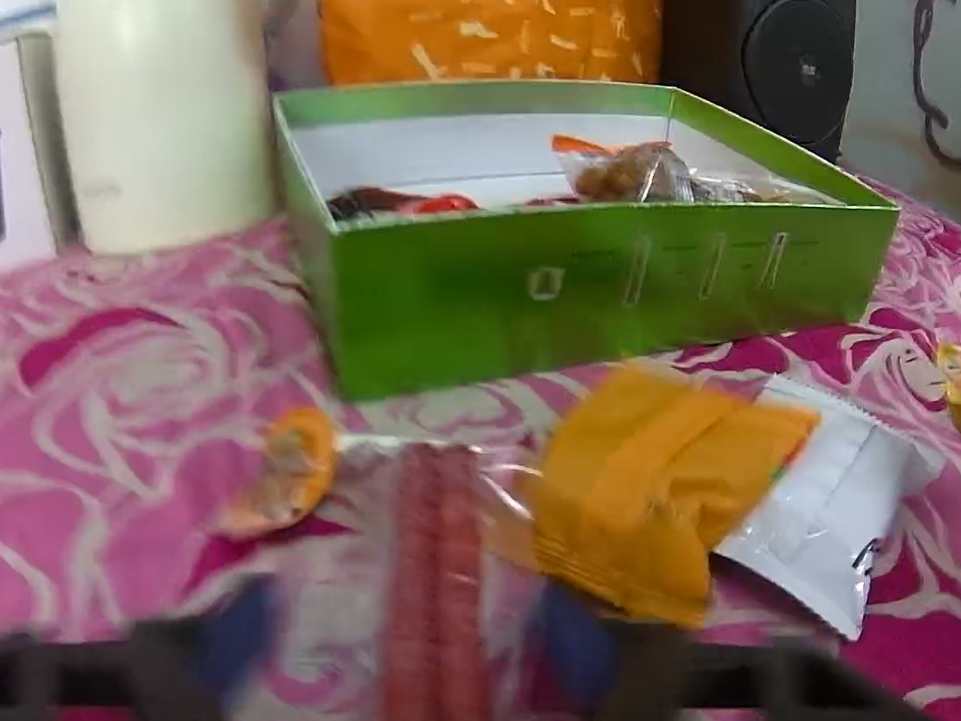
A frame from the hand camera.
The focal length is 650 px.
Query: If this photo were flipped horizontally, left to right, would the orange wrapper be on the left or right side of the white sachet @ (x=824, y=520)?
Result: right
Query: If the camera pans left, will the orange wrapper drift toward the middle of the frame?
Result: no
